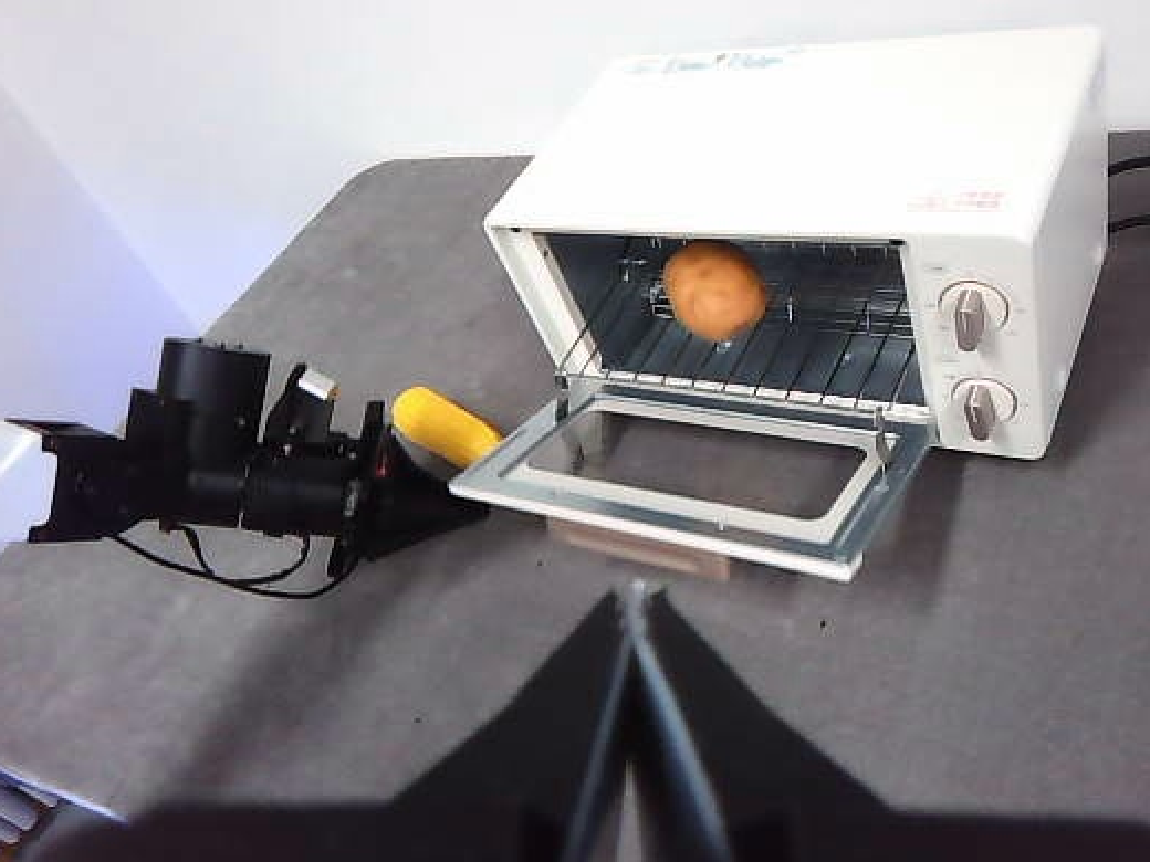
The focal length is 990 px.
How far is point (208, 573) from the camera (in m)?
0.819
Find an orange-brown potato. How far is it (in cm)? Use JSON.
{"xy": [715, 286], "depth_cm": 64.9}
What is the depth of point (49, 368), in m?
1.623
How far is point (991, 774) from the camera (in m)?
0.531
